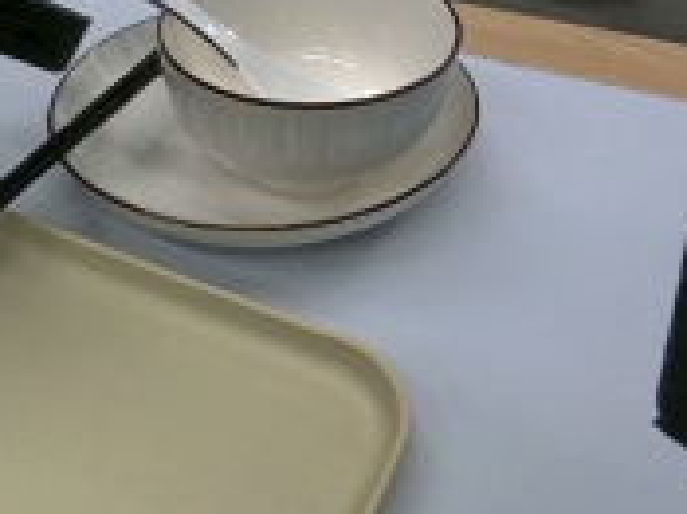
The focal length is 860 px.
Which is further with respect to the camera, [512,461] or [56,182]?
[56,182]

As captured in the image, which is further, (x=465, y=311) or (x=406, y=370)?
(x=465, y=311)

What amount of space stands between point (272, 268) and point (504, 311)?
85 millimetres

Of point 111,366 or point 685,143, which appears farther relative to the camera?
point 685,143

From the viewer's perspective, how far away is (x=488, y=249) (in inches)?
13.39

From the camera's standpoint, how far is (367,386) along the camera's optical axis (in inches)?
10.99

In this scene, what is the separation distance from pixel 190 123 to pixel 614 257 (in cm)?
16.7

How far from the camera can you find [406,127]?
30.8 centimetres

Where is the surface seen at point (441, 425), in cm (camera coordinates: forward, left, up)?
(27.7, -2.9, -5.2)

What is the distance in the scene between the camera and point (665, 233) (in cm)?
35.1

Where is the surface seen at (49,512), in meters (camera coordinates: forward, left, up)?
(0.243, 0.086, -0.074)

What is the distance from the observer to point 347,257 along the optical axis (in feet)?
1.093

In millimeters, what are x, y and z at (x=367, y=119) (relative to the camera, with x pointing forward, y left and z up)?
(292, -7, 47)

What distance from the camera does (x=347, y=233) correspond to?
0.310m

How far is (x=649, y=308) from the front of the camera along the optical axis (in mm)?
320

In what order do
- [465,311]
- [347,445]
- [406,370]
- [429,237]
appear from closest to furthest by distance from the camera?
[347,445] < [406,370] < [465,311] < [429,237]

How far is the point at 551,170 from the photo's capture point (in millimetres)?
378

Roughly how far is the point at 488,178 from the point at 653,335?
97 mm

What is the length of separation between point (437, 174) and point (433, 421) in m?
0.097

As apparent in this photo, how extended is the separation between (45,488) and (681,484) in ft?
0.611

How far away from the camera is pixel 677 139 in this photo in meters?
0.399

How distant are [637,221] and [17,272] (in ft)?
0.798

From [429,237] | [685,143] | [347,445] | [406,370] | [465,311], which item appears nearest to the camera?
[347,445]
